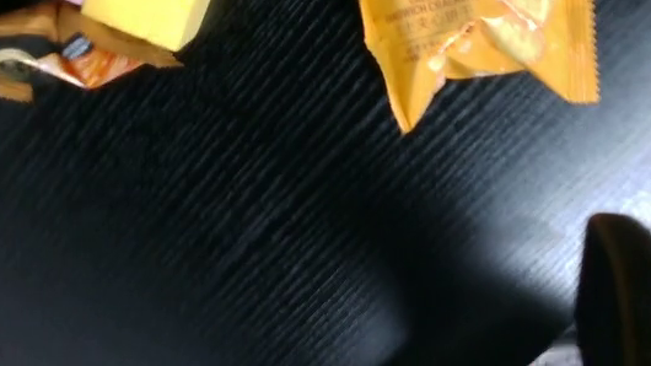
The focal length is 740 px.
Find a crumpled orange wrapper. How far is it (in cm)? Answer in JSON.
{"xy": [38, 53], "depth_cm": 26.9}
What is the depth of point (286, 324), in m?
0.320
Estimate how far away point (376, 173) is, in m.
0.301
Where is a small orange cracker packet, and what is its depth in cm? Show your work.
Position in the image: (475, 16)
Endpoints: (367, 47), (593, 1)
Span in pixels = √((593 - 367)² + (47 - 1)²) = 231 px
True span ≈ 8.1 cm
Distance from the camera = focal length × true span / span in pixels = 740 × 8.1 / 231 = 25.9 cm
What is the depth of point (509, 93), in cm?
29.1
